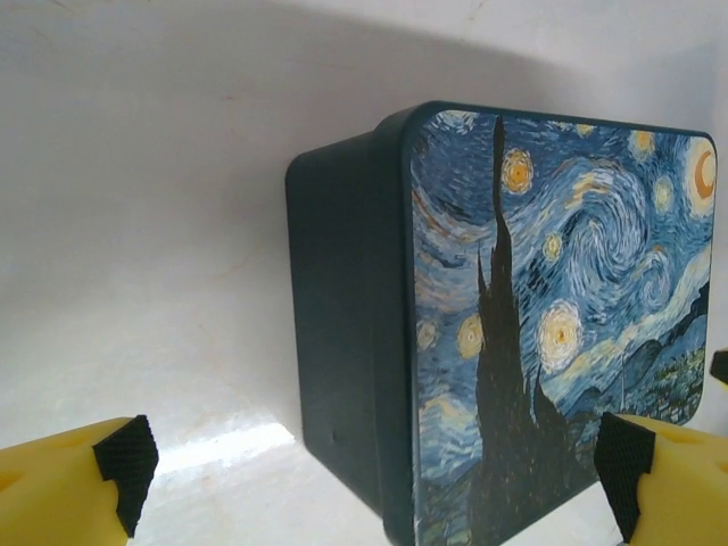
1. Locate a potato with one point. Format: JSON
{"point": null}
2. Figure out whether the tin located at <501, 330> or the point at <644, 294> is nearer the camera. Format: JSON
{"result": "tin located at <501, 330>"}
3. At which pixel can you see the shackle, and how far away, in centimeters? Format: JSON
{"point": null, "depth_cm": null}
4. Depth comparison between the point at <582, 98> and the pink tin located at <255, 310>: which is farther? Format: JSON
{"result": null}
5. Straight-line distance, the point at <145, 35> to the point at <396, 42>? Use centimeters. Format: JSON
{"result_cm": 9.8}
